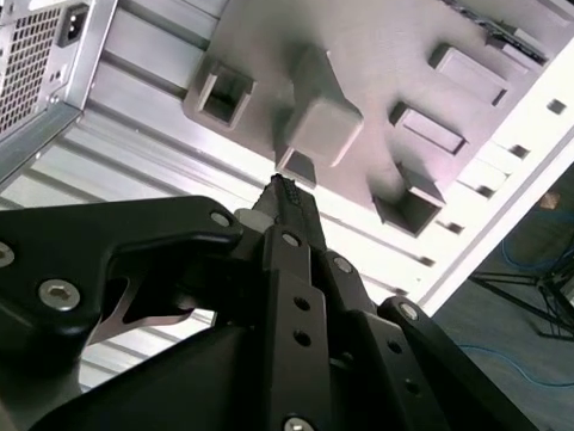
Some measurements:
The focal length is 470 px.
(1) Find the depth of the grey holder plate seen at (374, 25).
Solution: 13 in
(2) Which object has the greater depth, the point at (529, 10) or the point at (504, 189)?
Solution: the point at (504, 189)
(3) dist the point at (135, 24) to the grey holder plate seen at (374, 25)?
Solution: 7 in
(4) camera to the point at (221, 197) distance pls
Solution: 16 in
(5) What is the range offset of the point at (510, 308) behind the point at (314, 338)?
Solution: 58 in
